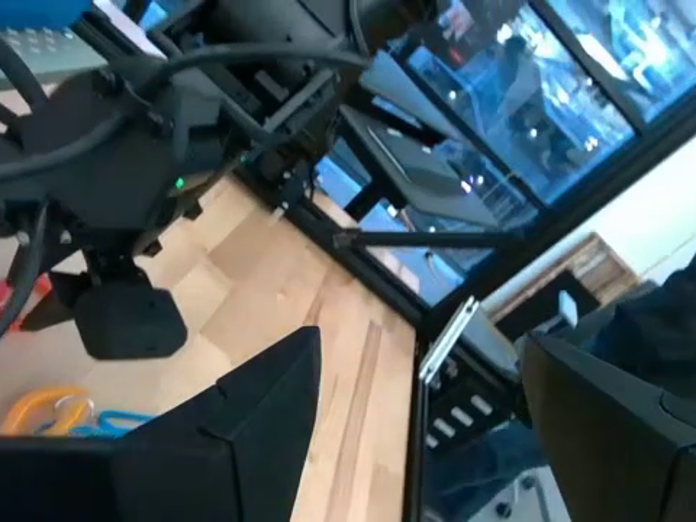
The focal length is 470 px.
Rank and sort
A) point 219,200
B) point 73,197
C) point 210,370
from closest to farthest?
point 73,197 < point 210,370 < point 219,200

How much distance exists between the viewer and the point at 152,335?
263 mm

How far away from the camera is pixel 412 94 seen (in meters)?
1.229

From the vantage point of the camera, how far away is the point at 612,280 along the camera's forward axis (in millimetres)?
2320

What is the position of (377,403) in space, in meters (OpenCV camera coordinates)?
(0.035, 0.164, 0.537)

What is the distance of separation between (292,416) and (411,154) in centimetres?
96.5

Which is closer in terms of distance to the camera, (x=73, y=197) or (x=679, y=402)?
(x=679, y=402)

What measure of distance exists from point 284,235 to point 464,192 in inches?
26.81

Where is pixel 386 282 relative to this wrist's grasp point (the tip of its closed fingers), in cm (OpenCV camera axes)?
(4.3, 1.2, 60.4)

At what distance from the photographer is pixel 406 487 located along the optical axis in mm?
480

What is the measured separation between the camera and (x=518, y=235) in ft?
2.036

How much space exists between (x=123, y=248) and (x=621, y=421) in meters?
0.260

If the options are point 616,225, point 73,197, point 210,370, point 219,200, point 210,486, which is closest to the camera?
point 210,486

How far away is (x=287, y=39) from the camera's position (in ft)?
0.781

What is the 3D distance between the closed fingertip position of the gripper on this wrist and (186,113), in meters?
0.137

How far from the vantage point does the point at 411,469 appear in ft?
1.636

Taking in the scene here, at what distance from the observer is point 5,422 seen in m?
0.286

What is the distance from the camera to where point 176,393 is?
1.226 ft

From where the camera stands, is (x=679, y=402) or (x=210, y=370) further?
(x=210, y=370)

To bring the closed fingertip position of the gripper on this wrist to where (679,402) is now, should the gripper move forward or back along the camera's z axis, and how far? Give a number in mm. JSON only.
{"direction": "back", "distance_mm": 41}

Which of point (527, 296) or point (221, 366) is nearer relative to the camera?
point (221, 366)

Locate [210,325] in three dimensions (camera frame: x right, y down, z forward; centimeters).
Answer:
(-12.7, 6.0, 44.6)

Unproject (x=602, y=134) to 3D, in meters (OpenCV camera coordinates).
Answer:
(1.392, -0.694, 2.484)

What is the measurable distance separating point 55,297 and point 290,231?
38.7 centimetres

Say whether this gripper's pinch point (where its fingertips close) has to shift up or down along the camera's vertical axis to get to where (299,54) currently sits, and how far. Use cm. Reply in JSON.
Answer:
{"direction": "up", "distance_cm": 11.7}

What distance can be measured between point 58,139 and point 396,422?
1.476 ft

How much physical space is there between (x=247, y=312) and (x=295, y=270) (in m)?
0.124
